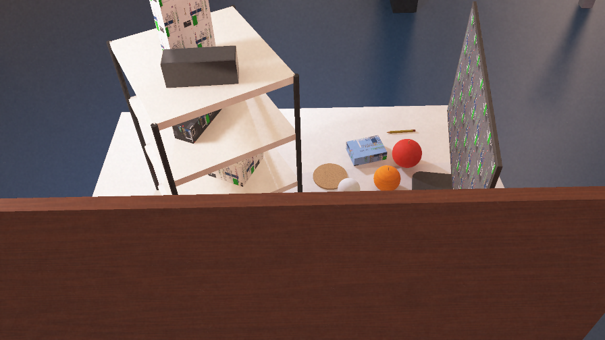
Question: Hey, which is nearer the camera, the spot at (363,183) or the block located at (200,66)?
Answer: The block located at (200,66)

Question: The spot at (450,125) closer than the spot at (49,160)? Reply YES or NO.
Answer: YES

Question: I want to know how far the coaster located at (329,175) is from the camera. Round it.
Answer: 1.4 m

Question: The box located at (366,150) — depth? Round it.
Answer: 1.4 m

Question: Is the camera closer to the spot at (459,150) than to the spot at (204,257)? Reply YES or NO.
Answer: NO

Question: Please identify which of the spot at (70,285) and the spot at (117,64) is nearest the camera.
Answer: The spot at (70,285)

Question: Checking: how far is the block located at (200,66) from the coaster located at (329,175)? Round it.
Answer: 0.6 m

